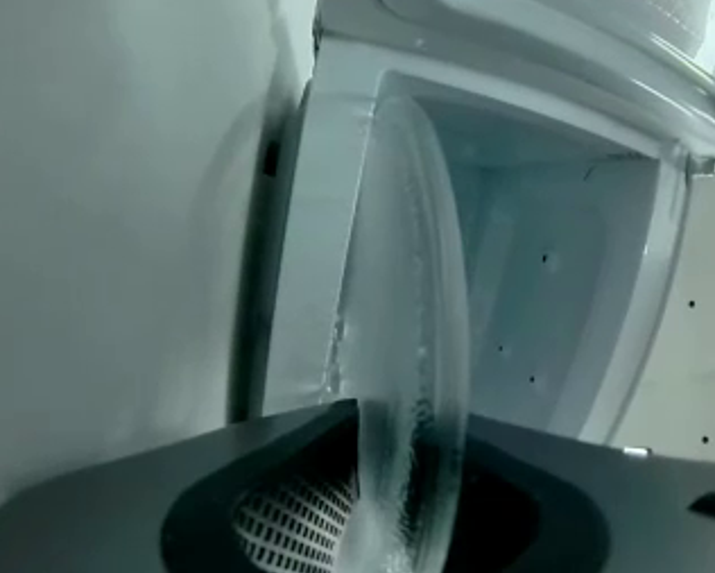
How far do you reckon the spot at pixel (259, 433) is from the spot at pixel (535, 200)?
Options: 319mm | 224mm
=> 319mm
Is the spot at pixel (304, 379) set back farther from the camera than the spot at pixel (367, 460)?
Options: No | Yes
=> Yes
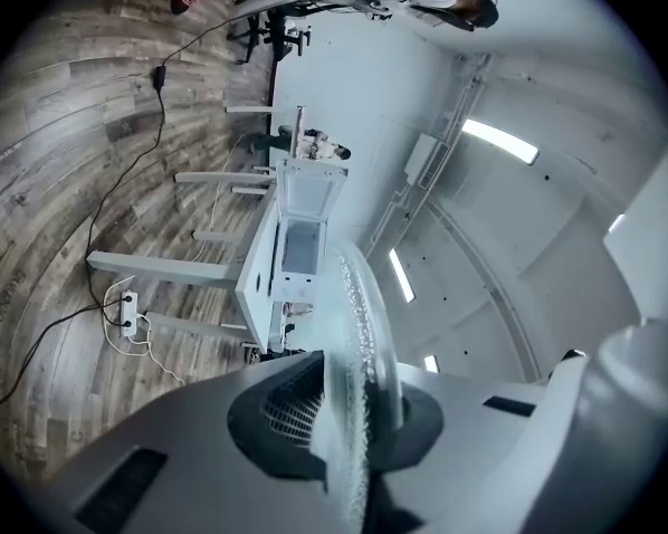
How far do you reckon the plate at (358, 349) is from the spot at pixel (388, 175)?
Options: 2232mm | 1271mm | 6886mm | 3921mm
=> 3921mm
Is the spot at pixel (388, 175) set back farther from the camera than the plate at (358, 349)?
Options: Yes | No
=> Yes
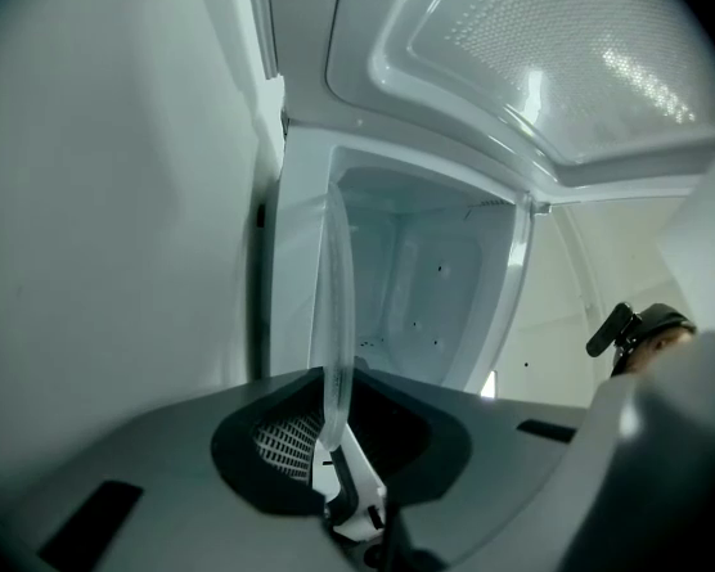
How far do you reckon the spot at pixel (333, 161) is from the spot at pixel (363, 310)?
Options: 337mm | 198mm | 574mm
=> 337mm
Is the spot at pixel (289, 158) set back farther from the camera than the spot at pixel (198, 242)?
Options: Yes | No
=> Yes
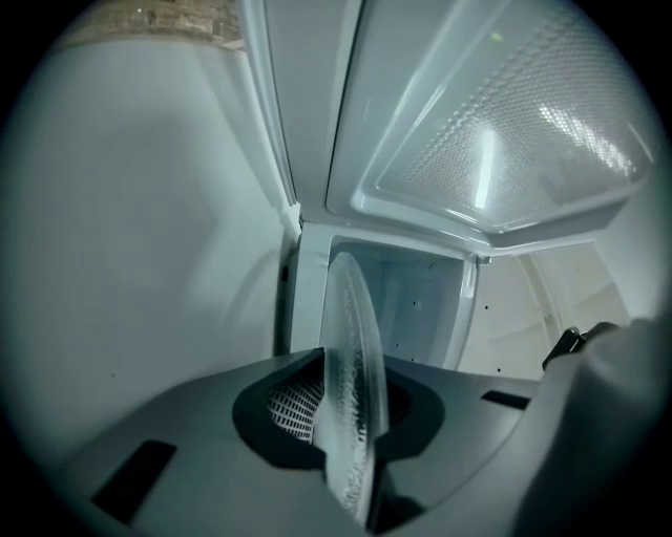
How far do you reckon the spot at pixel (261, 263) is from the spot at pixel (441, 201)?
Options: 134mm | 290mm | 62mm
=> 134mm
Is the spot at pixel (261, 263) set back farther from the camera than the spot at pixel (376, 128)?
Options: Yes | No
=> Yes
